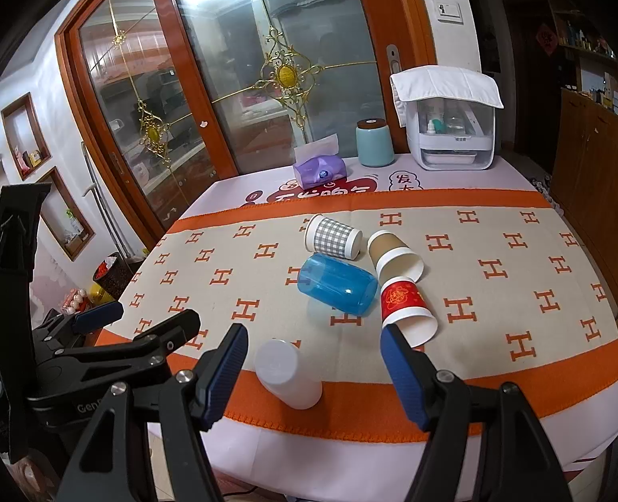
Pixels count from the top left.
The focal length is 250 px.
Q1. Give me the depth of the spot at (x=226, y=289).
A. 45.4 cm
B. 12.7 cm
C. 86.0 cm
D. 24.0 cm
A1. A

Q2. Compare the spot at (x=503, y=312) with the spot at (x=501, y=373): which one is closer to the camera?
A. the spot at (x=503, y=312)
B. the spot at (x=501, y=373)
A2. B

Q3. The spot at (x=162, y=124) — depth?
A. 353.6 cm
B. 173.5 cm
C. 85.1 cm
D. 720.7 cm
A3. C

Q4. i need the depth for the spot at (x=448, y=335)
A. 49.6 cm
B. 27.8 cm
A4. B

Q5. how far is the spot at (x=162, y=124) from the spot at (x=448, y=335) in real life
A. 123.6 cm
B. 232.6 cm
C. 437.8 cm
D. 824.1 cm
A5. A

Q6. Which one is closer up, the spot at (x=385, y=259) or the spot at (x=349, y=258)?
A. the spot at (x=385, y=259)
B. the spot at (x=349, y=258)
A6. A

